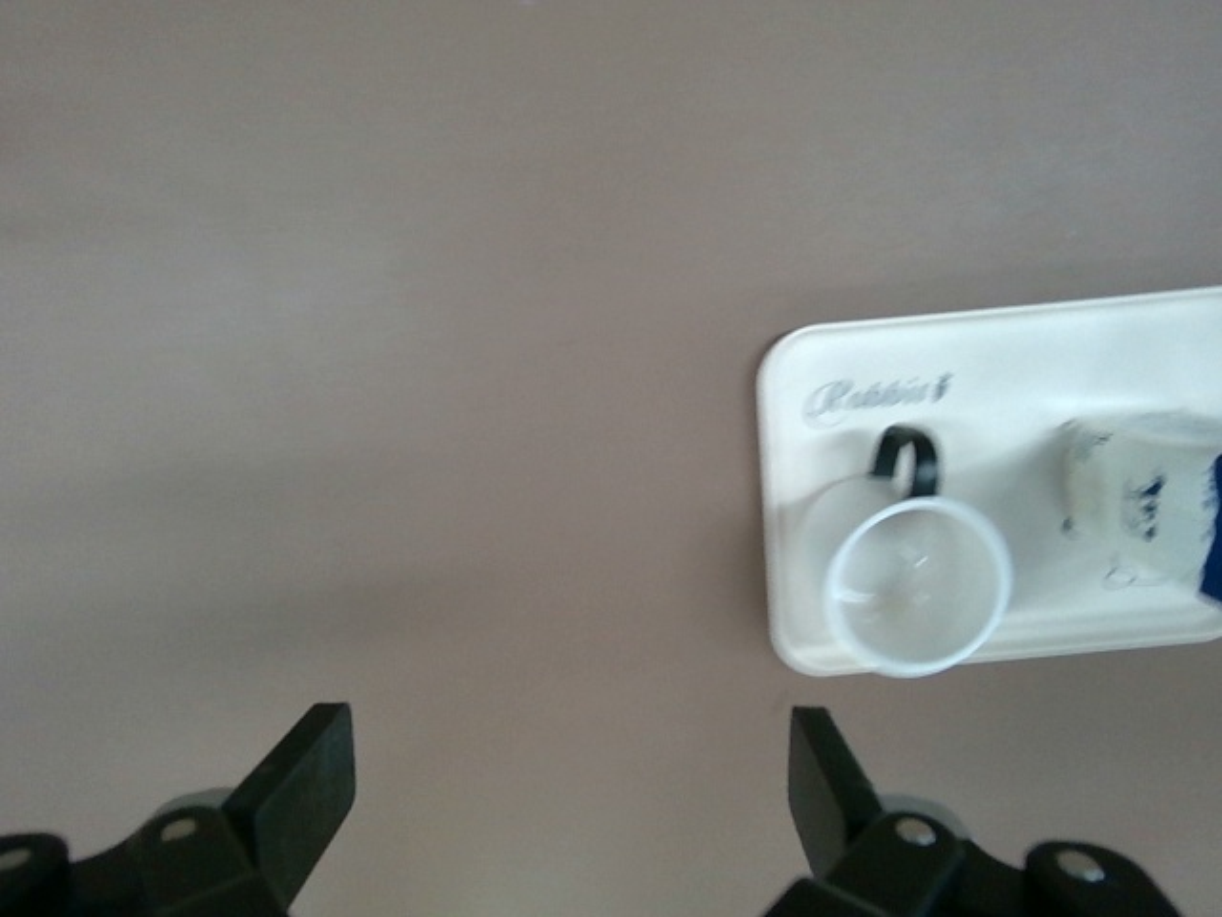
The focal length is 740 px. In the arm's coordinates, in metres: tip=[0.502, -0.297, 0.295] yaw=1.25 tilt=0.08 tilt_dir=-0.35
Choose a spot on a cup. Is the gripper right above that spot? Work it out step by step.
Cup: at (913, 568)
Going straight down, the gripper lands at: (601, 487)
Error right in the picture ≈ 0.196 m
Error up in the picture ≈ -0.056 m
Picture right, in the arm's axes = (cos(yaw), sin(yaw)) = (cos(1.25), sin(1.25)) = (0.315, 0.949)
Picture up, in the arm's axes = (-sin(yaw), cos(yaw)) = (-0.949, 0.315)
Move = error right · picture right + error up · picture up = 0.196 · (0.315, 0.949) + (-0.056) · (-0.949, 0.315) = (0.115, 0.168) m
Goal = tip + move = (0.502, -0.297) + (0.115, 0.168) = (0.617, -0.129) m
Distance to move = √(0.115² + 0.168²) = 0.204 m
Lined up (within 0.02 m)? 0.204 ≥ 0.02, so no
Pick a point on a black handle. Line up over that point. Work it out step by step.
Black handle: at (898, 438)
Going straight down, the gripper lands at: (601, 487)
Error right in the picture ≈ 0.172 m
Error up in the picture ≈ 0.032 m
Picture right, in the arm's axes = (cos(yaw), sin(yaw)) = (cos(1.25), sin(1.25)) = (0.315, 0.949)
Picture up, in the arm's axes = (-sin(yaw), cos(yaw)) = (-0.949, 0.315)
Move = error right · picture right + error up · picture up = 0.172 · (0.315, 0.949) + 0.032 · (-0.949, 0.315) = (0.024, 0.173) m
Goal = tip + move = (0.502, -0.297) + (0.024, 0.173) = (0.526, -0.124) m
Distance to move = √(0.024² + 0.173²) = 0.175 m
Lined up already (within 0.02 m)? 0.175 ≥ 0.02, so no
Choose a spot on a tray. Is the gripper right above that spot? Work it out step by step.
Tray: at (995, 381)
Going straight down, the gripper lands at: (601, 487)
Error right in the picture ≈ 0.239 m
Error up in the picture ≈ 0.061 m
Picture right, in the arm's axes = (cos(yaw), sin(yaw)) = (cos(1.25), sin(1.25)) = (0.315, 0.949)
Picture up, in the arm's axes = (-sin(yaw), cos(yaw)) = (-0.949, 0.315)
Move = error right · picture right + error up · picture up = 0.239 · (0.315, 0.949) + 0.061 · (-0.949, 0.315) = (0.017, 0.246) m
Goal = tip + move = (0.502, -0.297) + (0.017, 0.246) = (0.519, -0.051) m
Distance to move = √(0.017² + 0.246²) = 0.247 m
Lined up (within 0.02 m)? 0.247 ≥ 0.02, so no
